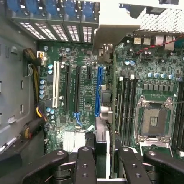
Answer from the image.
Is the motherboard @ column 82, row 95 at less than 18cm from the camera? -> no
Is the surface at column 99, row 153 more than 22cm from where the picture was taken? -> no
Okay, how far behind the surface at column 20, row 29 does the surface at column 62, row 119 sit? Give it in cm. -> 8.3cm
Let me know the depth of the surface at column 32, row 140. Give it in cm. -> 22.5cm
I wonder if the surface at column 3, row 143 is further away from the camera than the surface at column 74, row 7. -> yes
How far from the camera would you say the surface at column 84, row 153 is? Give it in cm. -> 10.1cm
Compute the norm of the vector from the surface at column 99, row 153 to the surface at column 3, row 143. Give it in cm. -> 14.1cm
